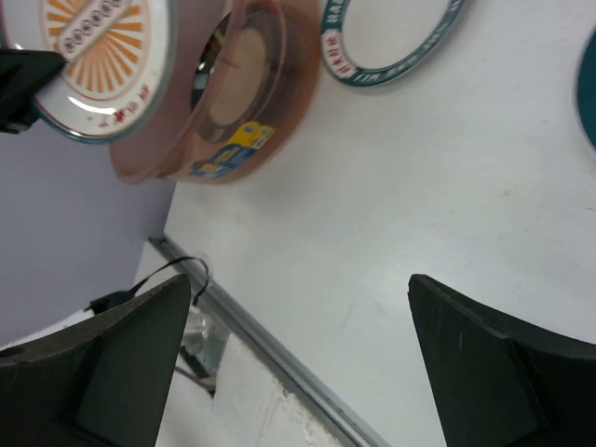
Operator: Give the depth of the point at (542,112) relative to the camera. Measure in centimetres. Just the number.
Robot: 29.6
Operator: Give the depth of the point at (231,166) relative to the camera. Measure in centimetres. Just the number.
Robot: 52.5
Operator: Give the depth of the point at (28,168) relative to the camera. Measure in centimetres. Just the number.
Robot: 65.0
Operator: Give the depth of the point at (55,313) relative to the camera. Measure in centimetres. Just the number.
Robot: 76.6
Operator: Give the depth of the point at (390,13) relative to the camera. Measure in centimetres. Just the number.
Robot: 41.5
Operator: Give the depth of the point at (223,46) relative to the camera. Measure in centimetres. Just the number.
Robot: 37.2
